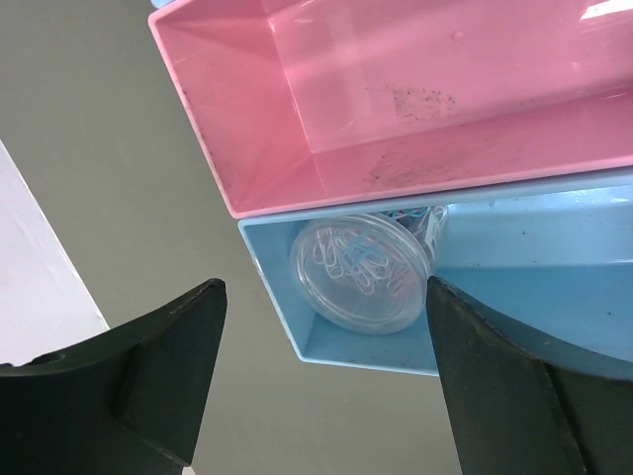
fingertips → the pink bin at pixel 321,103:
9.1 cm
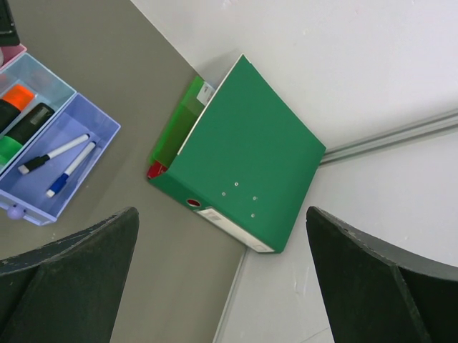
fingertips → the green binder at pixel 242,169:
40.0 cm
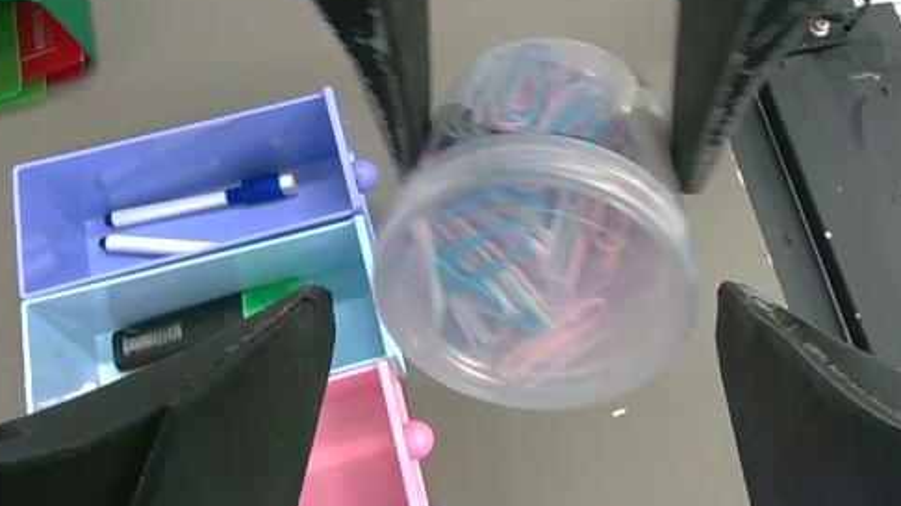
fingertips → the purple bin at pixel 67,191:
35.5 cm
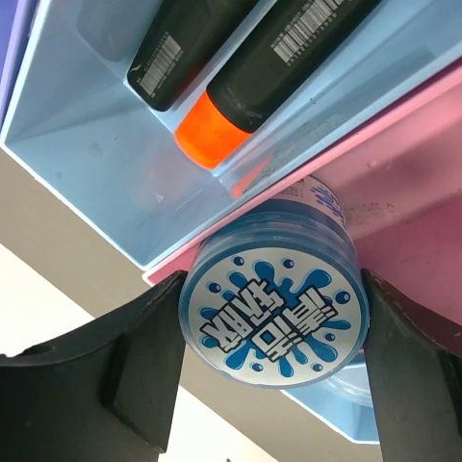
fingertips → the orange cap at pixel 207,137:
7.0 cm
